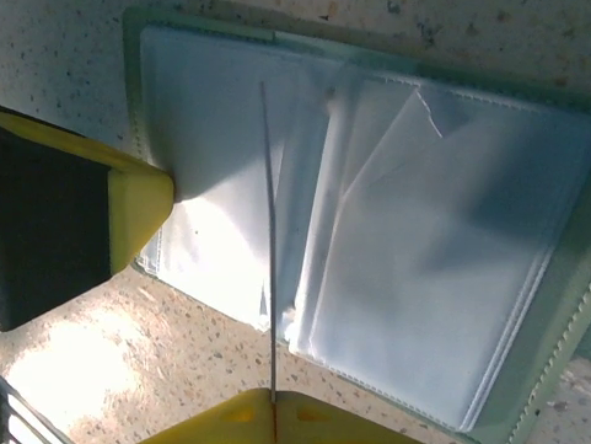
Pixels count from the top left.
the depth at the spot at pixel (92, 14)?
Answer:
18.3 centimetres
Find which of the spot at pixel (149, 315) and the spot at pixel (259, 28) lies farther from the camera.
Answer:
The spot at pixel (149, 315)
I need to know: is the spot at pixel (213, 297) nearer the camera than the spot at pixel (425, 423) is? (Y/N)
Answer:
N
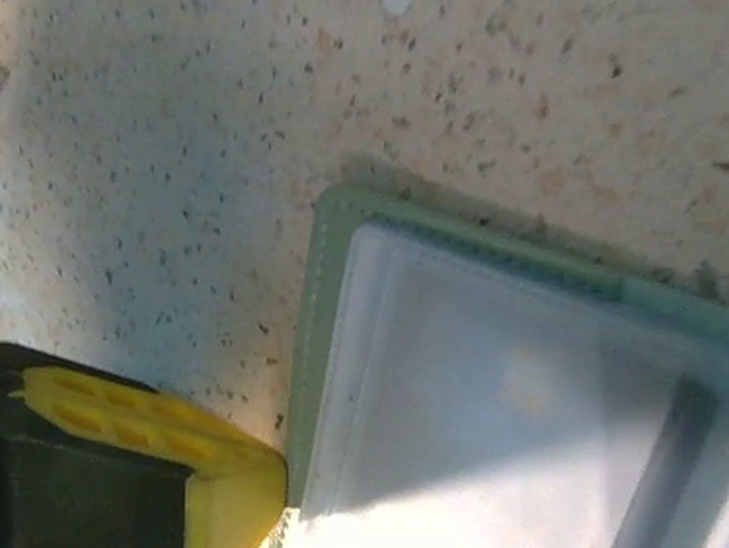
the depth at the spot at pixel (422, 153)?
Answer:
14.4 centimetres
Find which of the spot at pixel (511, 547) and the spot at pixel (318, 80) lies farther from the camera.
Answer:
The spot at pixel (318, 80)
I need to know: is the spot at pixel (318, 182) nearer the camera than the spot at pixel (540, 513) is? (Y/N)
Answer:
N
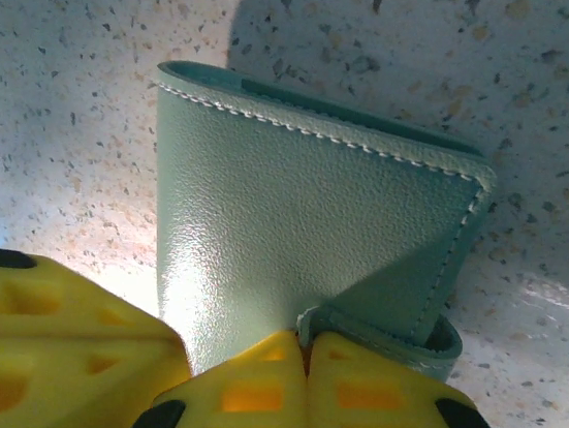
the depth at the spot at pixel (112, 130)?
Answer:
12.8 centimetres
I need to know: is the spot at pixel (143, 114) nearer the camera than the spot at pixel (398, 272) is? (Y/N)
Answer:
N
